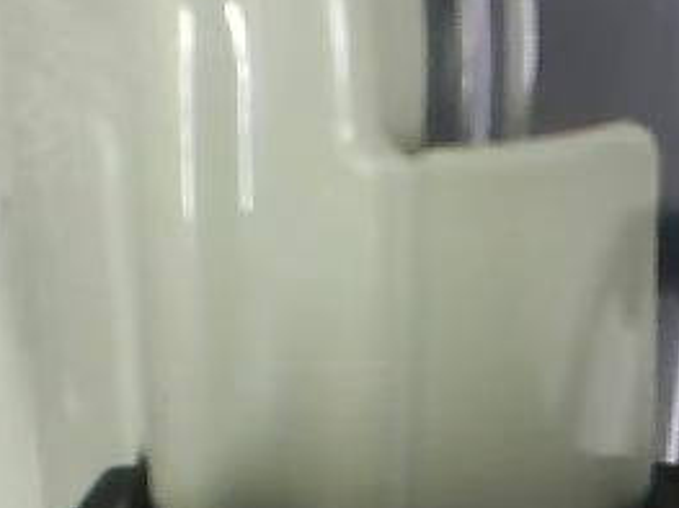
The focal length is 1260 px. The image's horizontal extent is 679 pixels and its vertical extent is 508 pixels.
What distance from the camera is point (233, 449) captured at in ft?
0.29

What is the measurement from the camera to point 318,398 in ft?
0.27

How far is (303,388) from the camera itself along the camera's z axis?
8.4 centimetres

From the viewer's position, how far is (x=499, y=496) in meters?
0.09
